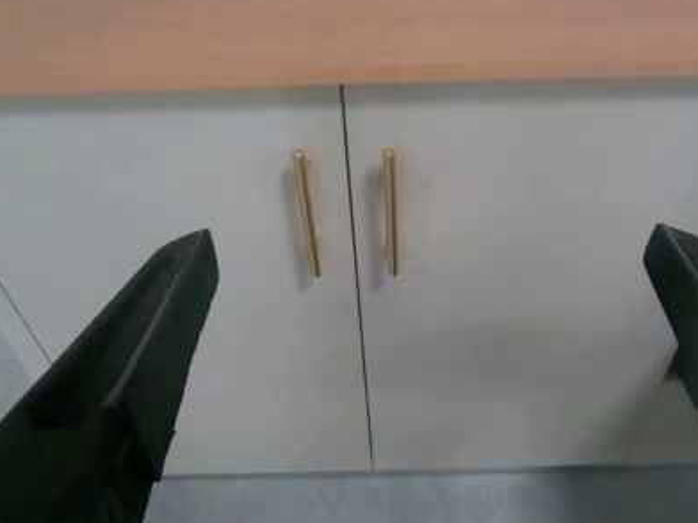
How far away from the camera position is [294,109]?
51.6 cm

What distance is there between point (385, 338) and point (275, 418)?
0.769 ft

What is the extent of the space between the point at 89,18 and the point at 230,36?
0.524ft

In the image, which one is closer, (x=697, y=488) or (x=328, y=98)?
(x=328, y=98)

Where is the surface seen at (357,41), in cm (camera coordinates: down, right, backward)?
(-19.3, 0.8, -51.5)

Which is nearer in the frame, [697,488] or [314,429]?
[314,429]

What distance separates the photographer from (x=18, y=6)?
635 millimetres

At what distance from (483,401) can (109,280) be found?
1.689 feet

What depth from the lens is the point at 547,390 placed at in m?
0.798

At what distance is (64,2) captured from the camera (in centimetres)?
64.1

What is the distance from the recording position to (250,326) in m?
0.712

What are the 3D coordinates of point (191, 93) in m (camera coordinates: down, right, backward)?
(-0.143, -0.133, -0.509)

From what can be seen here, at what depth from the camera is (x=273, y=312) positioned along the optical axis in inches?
27.35

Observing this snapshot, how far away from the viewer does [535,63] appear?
46.8cm

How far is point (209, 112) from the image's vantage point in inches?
20.52

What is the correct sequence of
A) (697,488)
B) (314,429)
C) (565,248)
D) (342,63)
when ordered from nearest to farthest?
(342,63), (565,248), (314,429), (697,488)

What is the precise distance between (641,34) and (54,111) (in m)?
0.530

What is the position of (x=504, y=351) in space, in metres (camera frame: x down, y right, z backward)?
(0.117, 0.204, -0.743)

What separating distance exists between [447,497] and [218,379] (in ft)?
1.677

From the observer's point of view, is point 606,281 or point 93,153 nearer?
point 93,153

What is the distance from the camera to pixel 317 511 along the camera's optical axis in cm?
103.5

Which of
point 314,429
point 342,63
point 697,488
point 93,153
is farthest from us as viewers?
point 697,488

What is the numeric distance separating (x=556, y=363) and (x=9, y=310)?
674mm
